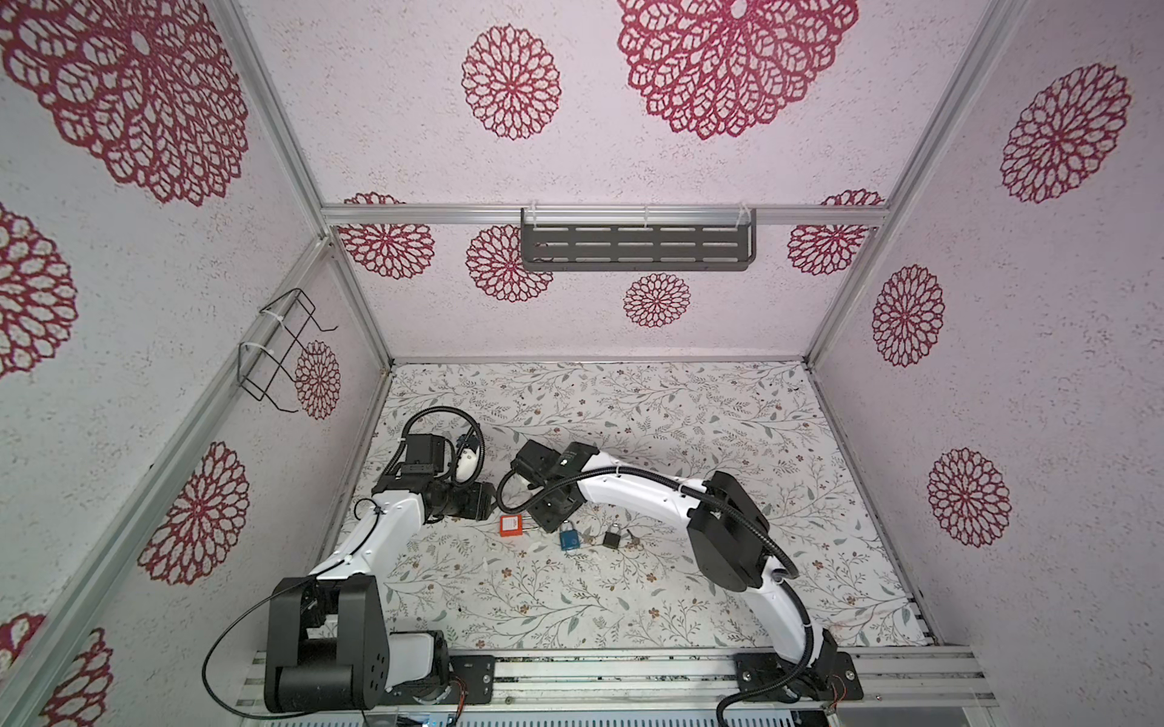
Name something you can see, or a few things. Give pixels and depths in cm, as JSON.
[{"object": "black small padlock", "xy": [613, 541], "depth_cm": 91.5}]
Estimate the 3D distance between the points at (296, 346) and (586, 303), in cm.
64.0
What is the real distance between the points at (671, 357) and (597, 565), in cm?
63.5
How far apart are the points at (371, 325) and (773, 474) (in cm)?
104.5
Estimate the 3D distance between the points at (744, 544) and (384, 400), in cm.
95.2
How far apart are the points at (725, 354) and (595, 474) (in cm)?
78.9
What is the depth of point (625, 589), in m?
0.858
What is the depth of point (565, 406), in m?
1.140
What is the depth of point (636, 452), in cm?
105.6
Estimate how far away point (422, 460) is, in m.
0.702
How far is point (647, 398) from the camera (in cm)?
116.2
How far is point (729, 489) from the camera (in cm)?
55.6
